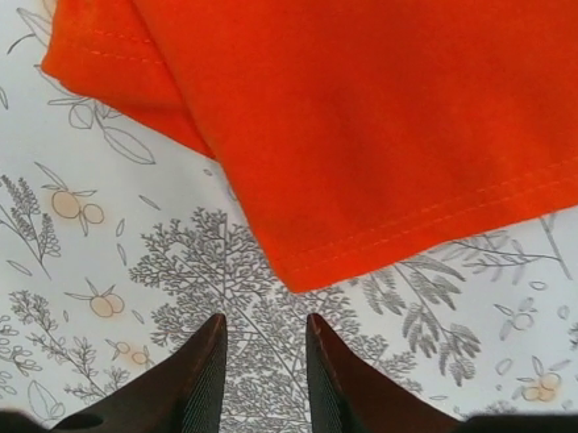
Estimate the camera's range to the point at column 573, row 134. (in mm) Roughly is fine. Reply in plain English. From the lens, the point at column 573, row 134 is about 167mm away.
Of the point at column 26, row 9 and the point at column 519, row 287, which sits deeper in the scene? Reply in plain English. Depth comparison of the point at column 26, row 9 and the point at column 519, row 287: the farther is the point at column 519, row 287.
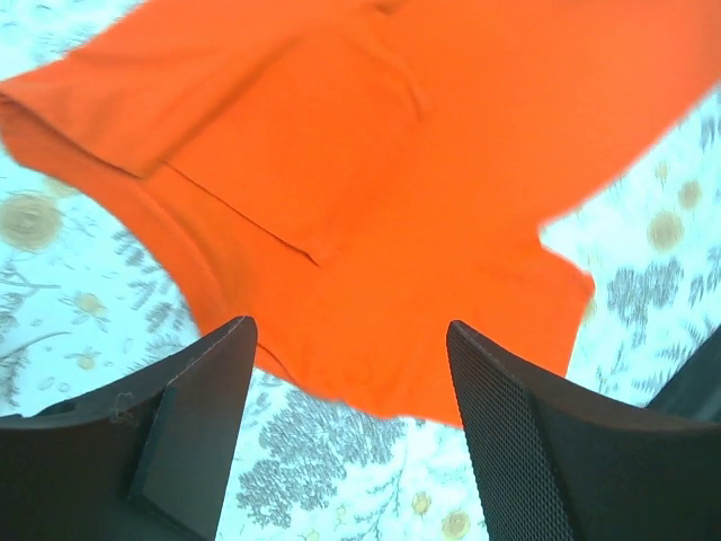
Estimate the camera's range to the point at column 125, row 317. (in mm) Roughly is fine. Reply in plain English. From the lens, the point at column 125, row 317 is about 310mm away.
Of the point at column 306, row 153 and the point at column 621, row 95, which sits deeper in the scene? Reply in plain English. Depth comparison of the point at column 306, row 153 and the point at column 621, row 95: the farther is the point at column 621, row 95.
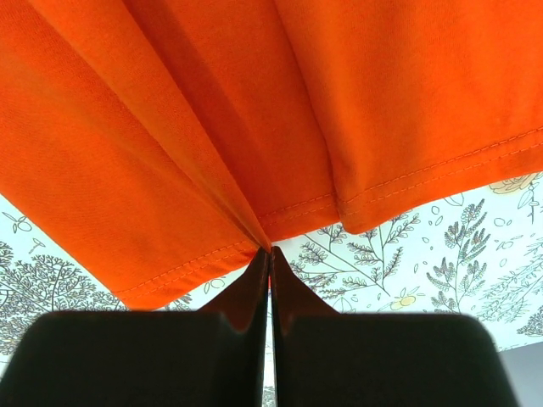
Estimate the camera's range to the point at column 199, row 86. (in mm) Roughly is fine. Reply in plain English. From the lens, the point at column 199, row 86 is about 117mm away.
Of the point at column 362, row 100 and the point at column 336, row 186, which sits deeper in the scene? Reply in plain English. Depth comparison of the point at column 362, row 100 and the point at column 336, row 186: the farther is the point at column 336, row 186.
